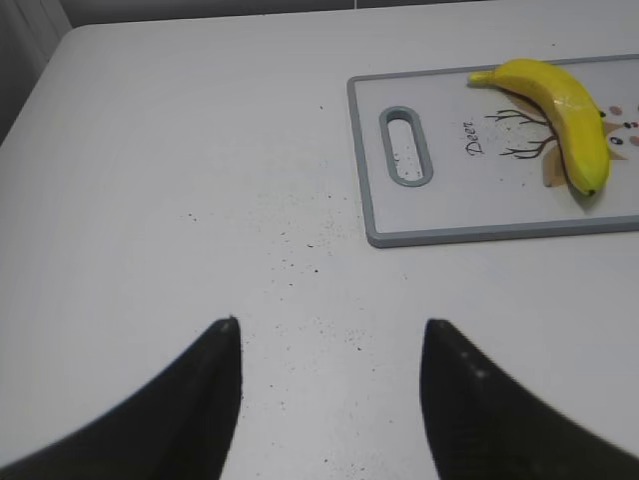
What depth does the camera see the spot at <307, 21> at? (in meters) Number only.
0.626
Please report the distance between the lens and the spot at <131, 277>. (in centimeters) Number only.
39.8
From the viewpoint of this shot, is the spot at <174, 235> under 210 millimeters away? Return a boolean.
false
